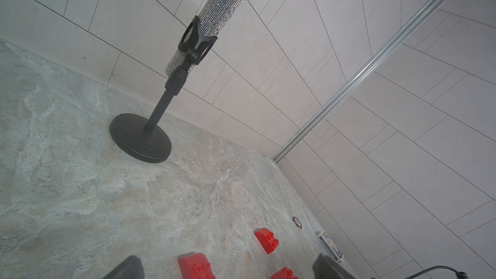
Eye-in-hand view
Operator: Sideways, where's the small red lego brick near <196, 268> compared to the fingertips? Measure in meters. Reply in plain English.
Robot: The left/right displacement of the small red lego brick near <196, 268> relative to the tool tip is 0.041 meters left.
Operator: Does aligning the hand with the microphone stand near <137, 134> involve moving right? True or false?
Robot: False.
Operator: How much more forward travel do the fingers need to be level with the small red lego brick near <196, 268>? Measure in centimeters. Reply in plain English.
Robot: Moving straight along its axis, the tool tip reaches the level of the small red lego brick near <196, 268> after 7.8 centimeters.
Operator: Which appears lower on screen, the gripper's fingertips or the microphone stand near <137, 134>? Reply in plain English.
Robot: The gripper's fingertips are lower in the picture.
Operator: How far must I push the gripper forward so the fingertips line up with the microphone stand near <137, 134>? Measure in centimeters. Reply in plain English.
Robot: Along where the gripper points, the separation between its tips and the microphone stand near <137, 134> is 23.4 centimeters.
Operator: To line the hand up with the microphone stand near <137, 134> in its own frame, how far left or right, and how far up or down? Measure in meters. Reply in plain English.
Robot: The alignment correction needed for the microphone stand near <137, 134> in the tool frame is 0.160 meters left and 0.026 meters down.
